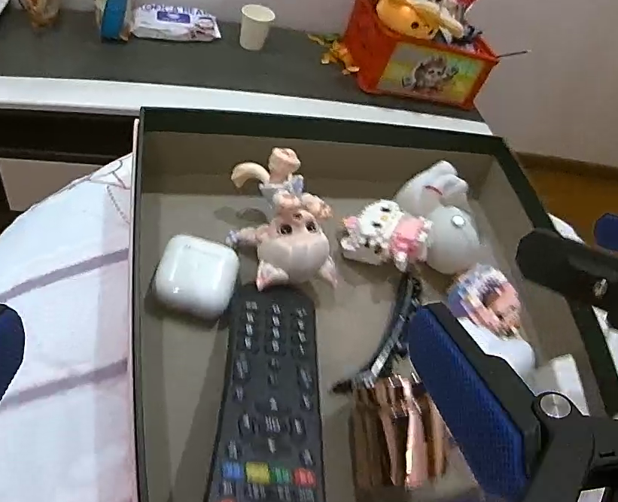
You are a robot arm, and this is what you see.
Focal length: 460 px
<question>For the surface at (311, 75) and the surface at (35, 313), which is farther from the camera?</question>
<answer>The surface at (311, 75).</answer>
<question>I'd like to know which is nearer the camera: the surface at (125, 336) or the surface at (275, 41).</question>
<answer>The surface at (125, 336).</answer>
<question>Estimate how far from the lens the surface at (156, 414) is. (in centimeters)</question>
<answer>20.9 centimetres.</answer>
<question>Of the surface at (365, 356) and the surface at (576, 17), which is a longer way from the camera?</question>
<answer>The surface at (576, 17).</answer>
